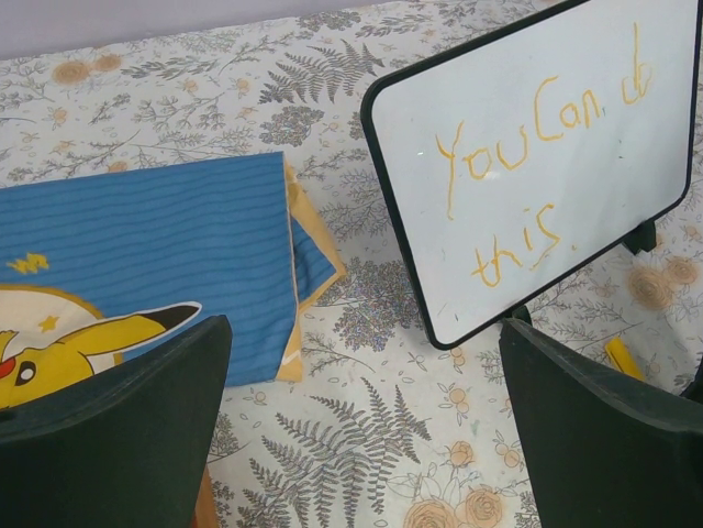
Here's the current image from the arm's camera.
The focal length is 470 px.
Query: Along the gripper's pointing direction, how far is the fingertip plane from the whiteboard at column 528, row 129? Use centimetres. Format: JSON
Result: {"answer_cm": 20.3}
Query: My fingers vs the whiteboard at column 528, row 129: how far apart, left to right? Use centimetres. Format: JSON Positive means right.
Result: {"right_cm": 10.9}
